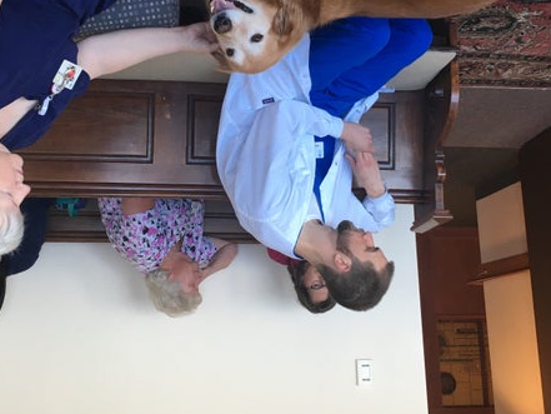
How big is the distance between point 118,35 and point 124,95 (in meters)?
0.81

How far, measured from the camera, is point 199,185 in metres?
2.37

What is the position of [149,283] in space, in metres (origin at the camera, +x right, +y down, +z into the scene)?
(-0.46, 0.27, 2.70)

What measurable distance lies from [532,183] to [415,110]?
1.54m

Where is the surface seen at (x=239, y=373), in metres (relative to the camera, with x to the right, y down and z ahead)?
(-0.14, 0.64, 2.91)

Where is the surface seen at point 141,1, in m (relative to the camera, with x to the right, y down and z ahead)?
(-0.30, -0.46, 1.62)

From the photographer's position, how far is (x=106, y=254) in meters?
2.91

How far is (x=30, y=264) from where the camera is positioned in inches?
110

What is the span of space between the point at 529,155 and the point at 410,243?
3.62 ft

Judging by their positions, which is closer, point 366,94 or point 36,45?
point 36,45

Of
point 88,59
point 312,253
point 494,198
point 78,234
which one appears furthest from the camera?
point 494,198

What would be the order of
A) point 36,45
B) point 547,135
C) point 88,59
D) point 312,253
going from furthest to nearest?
point 547,135 > point 312,253 > point 88,59 > point 36,45

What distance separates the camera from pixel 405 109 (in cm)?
246

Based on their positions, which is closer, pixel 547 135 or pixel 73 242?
pixel 73 242

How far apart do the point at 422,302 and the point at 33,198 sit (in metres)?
3.54

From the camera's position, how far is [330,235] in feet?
6.43

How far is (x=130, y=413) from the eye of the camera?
9.32 feet

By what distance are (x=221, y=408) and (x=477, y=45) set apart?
5.58ft

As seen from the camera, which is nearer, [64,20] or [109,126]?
[64,20]

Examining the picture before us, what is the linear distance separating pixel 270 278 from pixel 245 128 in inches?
39.6

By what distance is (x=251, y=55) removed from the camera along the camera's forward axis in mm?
1553

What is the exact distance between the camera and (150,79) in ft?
7.75

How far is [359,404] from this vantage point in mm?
2936
